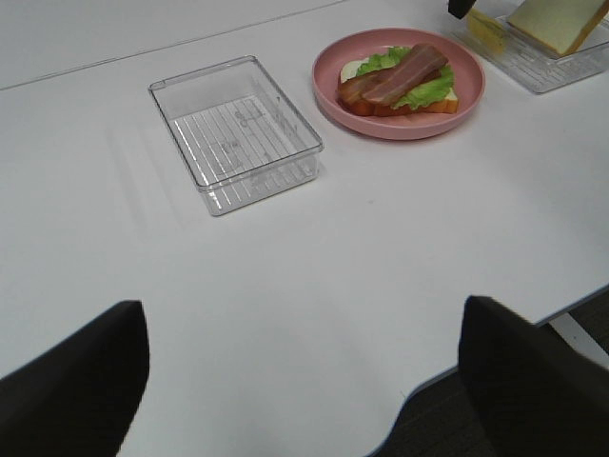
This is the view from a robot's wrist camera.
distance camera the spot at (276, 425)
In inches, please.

About 13.4in.

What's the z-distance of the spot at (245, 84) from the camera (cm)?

I'd say 59.2cm.

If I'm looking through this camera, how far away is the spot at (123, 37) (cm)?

I'd estimate 70.9cm.

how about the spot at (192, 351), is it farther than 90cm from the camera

No.

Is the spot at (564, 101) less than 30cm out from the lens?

No.

